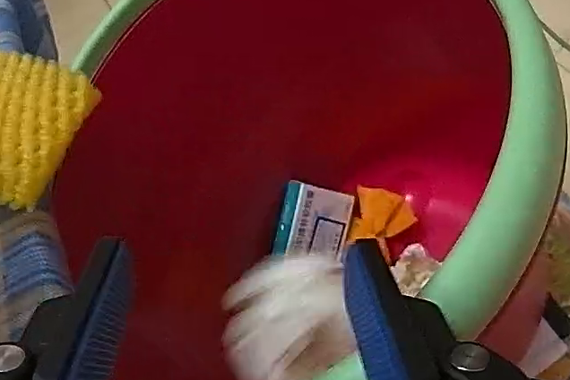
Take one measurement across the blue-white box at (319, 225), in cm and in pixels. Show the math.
Actual span ≈ 5.1 cm
Opposite edges: (279, 216), (346, 232)
Apparent span = √((346 − 279)² + (232 − 216)²) = 69 px
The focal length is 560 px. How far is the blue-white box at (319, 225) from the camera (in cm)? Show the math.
Depth = focal length × actual span ÷ apparent span = 560 × 5.1 ÷ 69 = 41.4 cm
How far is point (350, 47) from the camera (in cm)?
31.0
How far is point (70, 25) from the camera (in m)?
1.464
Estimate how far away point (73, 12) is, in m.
1.498
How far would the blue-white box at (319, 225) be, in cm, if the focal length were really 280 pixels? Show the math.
Depth = focal length × actual span ÷ apparent span = 280 × 5.1 ÷ 69 = 20.7 cm
